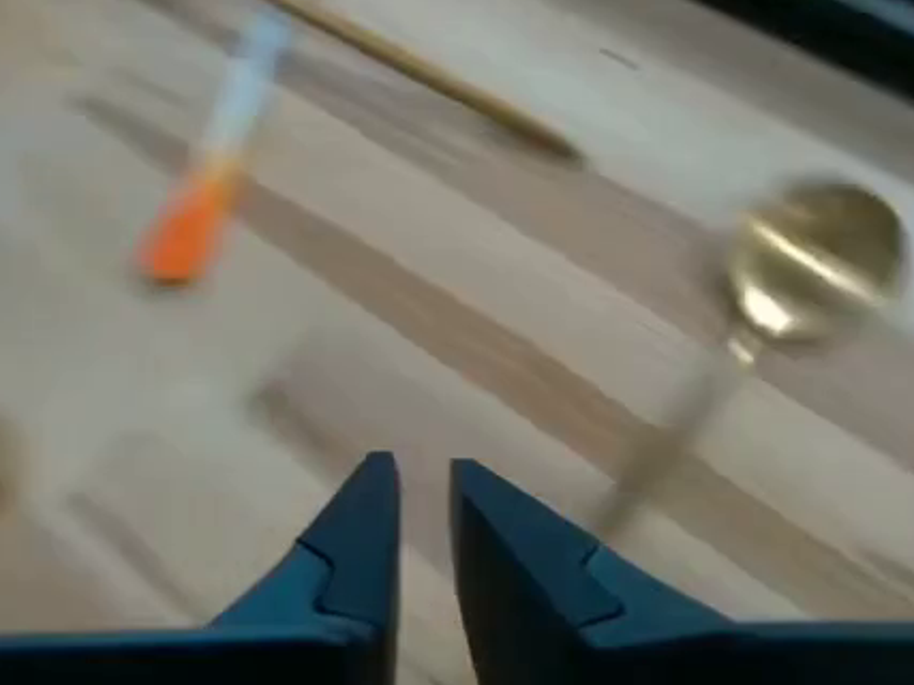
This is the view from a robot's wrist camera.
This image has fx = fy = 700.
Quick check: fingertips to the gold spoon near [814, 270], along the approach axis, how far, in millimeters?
Approximately 80 mm
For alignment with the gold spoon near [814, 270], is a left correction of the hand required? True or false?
False
